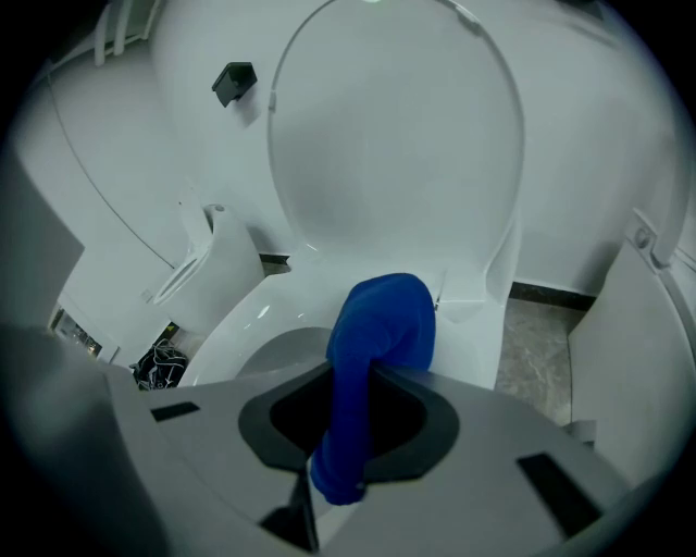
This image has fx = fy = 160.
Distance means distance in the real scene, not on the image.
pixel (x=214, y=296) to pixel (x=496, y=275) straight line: 39 in
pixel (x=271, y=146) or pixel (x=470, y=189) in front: Pixel (x=470, y=189)
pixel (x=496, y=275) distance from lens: 6 in
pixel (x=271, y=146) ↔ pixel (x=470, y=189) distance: 12 in
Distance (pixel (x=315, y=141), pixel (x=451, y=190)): 7 in
